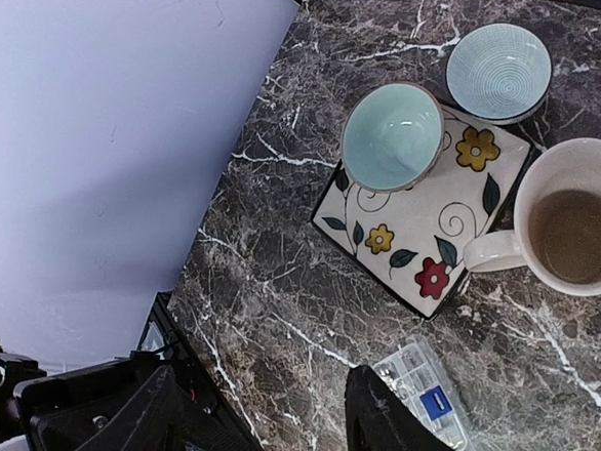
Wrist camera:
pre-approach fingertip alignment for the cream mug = right 200 mm, up 36 mm
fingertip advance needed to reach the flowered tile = 247 mm
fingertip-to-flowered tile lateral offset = right 156 mm
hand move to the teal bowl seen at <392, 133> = right 141 mm, up 2 mm, forward 303 mm
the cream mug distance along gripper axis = 103 mm
